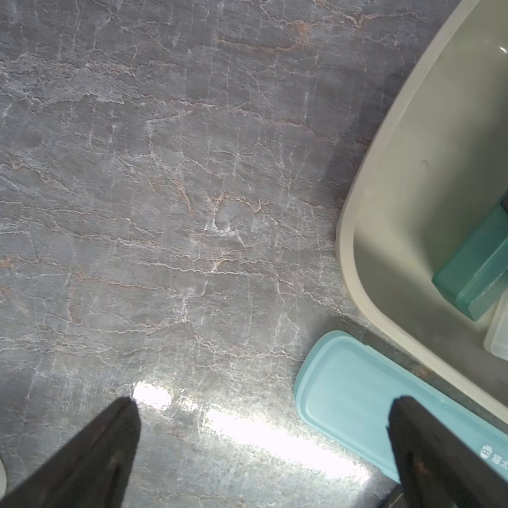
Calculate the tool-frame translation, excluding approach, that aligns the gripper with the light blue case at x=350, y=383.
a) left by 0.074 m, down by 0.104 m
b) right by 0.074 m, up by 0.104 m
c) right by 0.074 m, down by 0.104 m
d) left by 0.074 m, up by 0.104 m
c) right by 0.074 m, down by 0.104 m
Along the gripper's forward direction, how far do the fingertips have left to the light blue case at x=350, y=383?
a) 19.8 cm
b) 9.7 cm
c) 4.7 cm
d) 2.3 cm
b) 9.7 cm
